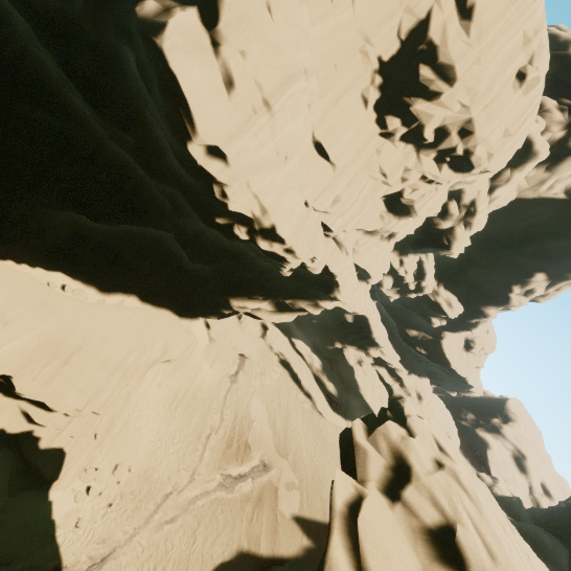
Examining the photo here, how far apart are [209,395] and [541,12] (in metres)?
32.1

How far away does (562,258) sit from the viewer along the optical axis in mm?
39532

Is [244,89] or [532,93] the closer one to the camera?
[244,89]

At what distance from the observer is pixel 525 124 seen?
19.8 m

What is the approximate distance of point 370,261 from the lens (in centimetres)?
2513

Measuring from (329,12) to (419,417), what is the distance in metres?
14.2

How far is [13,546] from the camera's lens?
14290 millimetres

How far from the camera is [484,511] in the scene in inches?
276

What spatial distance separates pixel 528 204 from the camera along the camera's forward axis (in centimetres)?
3569

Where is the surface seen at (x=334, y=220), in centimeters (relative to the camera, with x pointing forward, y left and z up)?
(1621, -234, 309)

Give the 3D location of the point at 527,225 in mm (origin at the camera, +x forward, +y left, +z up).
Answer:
(38068, -27541, 6738)

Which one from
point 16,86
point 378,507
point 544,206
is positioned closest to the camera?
point 378,507

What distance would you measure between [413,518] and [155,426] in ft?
68.6

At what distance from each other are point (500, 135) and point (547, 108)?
1627cm

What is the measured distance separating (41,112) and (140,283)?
1400 centimetres

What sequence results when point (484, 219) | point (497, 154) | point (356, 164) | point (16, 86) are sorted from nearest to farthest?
point (16, 86) < point (356, 164) < point (497, 154) < point (484, 219)

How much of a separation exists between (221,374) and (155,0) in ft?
89.3

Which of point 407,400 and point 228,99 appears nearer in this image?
point 228,99

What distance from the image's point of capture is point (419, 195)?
65.3 feet

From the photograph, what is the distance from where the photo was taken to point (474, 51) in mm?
16473

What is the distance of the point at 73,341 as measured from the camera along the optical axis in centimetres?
1892

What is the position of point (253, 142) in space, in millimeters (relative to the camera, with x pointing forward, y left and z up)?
(8888, 822, 3663)
